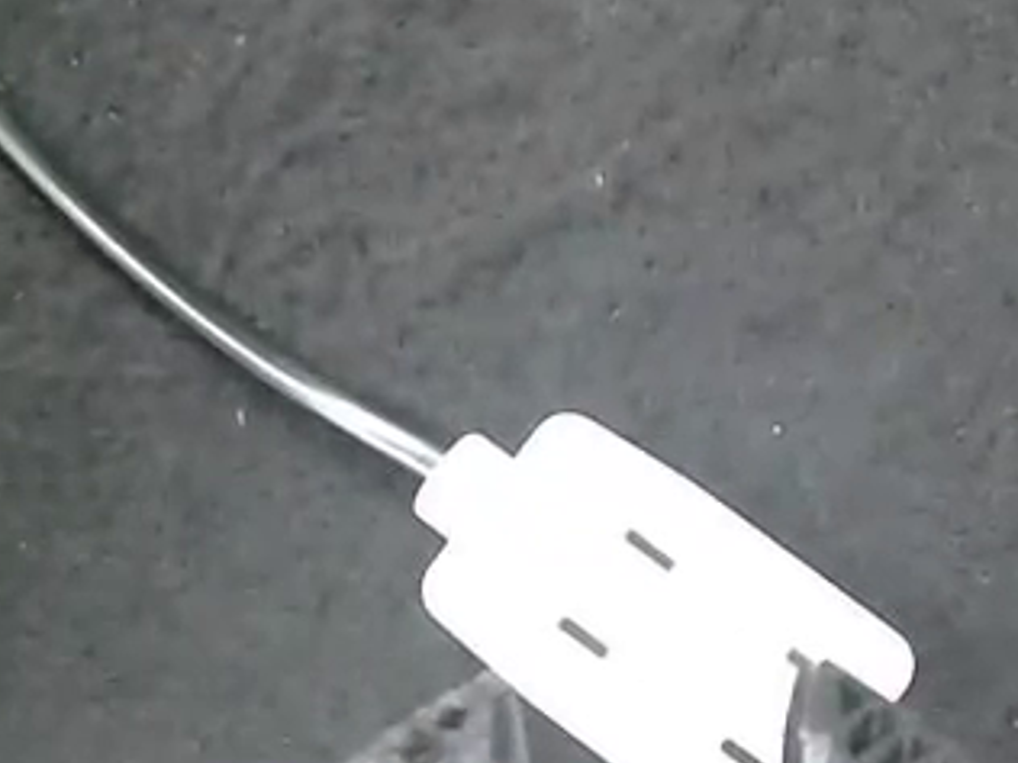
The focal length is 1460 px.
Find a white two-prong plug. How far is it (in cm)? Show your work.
Location: (594, 577)
Endpoints: (560, 724), (723, 507)
Apparent size = √((723 - 560)² + (724 - 507)²) = 271 px
Physical size ≈ 3.0 cm
Distance from the camera = focal length · physical size / apparent size = 1460 · 3.0 / 271 = 16.2 cm
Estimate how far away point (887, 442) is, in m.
0.179
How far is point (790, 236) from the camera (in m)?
0.183
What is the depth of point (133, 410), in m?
0.178
